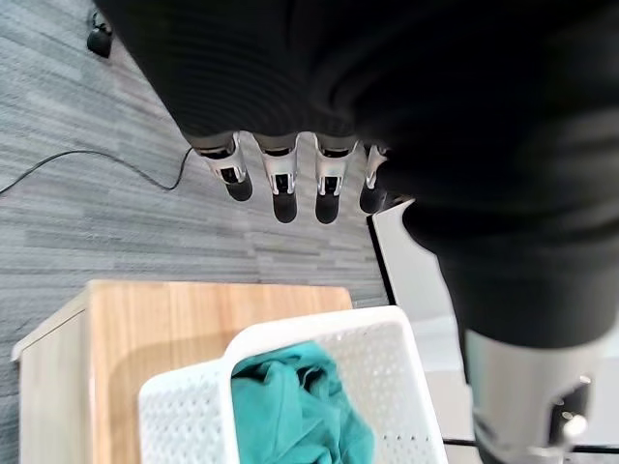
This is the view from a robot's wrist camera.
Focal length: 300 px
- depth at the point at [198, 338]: 25.7 cm
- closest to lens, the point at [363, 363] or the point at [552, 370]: The point at [552, 370]
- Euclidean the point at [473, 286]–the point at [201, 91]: 7.3 cm
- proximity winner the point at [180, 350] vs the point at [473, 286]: The point at [473, 286]
